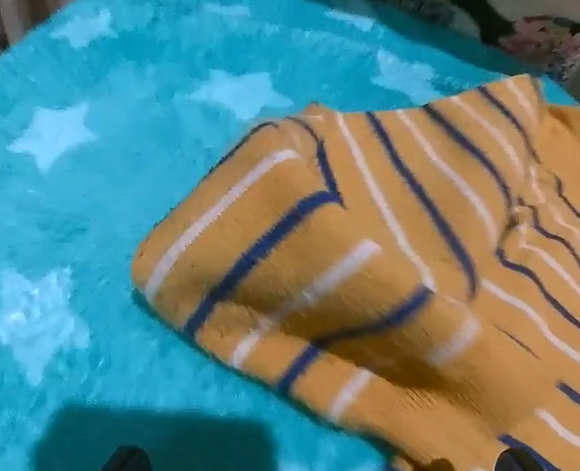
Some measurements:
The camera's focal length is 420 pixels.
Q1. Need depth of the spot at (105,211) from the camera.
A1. 7.4 in.

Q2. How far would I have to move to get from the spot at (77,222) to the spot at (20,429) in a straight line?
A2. 3.8 in.

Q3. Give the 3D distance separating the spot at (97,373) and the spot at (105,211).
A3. 3.0 in.

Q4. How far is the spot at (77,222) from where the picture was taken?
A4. 7.2 in.

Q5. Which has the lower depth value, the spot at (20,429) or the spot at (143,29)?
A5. The spot at (20,429).

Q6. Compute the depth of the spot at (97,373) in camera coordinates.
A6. 5.7 in.

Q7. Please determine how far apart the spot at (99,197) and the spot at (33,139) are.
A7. 2.8 in.

